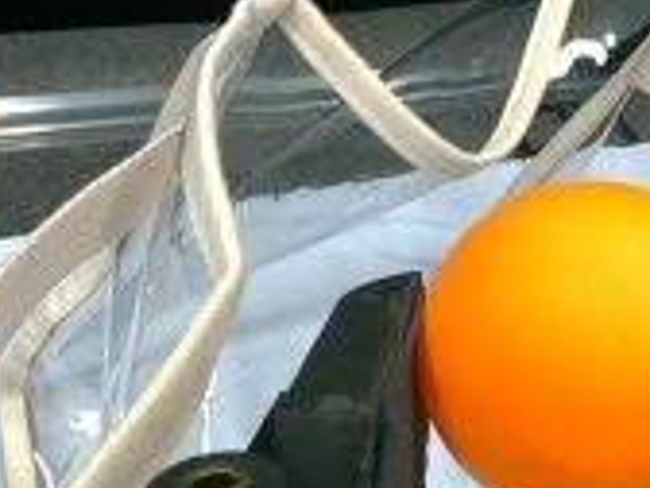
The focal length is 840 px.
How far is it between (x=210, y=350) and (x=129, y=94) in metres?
1.21

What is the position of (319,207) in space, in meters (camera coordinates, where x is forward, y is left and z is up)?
(0.255, 0.001, 0.011)

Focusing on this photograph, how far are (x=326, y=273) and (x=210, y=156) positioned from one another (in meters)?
0.22

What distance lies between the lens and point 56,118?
1278 millimetres

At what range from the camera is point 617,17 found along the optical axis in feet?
0.94

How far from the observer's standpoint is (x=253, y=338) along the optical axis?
36.6cm

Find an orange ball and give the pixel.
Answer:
(590, 350)

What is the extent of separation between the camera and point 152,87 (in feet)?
4.32

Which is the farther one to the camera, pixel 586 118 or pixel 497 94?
pixel 586 118

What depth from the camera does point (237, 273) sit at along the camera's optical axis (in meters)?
0.15

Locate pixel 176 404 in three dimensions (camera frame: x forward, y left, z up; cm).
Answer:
(13.3, 2.1, -2.4)

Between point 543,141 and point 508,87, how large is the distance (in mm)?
83

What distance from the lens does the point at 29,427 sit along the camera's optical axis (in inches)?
13.35

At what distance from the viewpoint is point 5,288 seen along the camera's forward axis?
187 mm

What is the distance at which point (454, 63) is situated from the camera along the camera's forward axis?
0.27 m

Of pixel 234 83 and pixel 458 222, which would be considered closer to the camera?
pixel 234 83

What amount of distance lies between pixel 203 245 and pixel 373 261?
9.16 inches

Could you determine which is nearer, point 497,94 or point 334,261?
point 497,94
